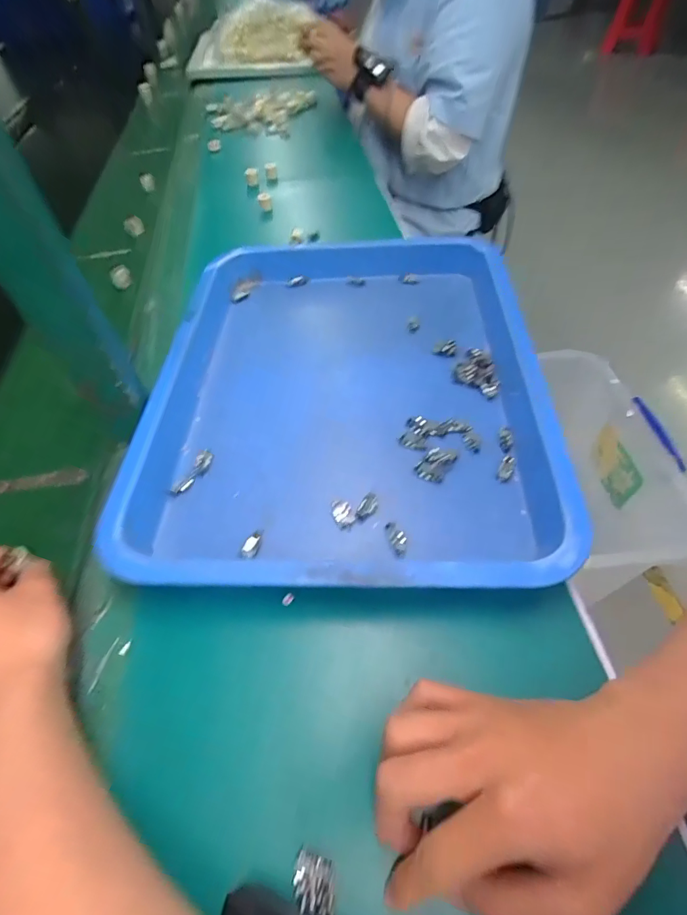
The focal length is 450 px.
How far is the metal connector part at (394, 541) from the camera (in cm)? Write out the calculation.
Endpoints: (388, 522), (403, 556)
Real size ≈ 2.8 cm
Size in the image = sqrt((403 - 388)^2 + (556 - 522)^2) = 37 px
Distance = focal length * real size / size in the image = 450 * 2.8 / 37 = 34.1 cm
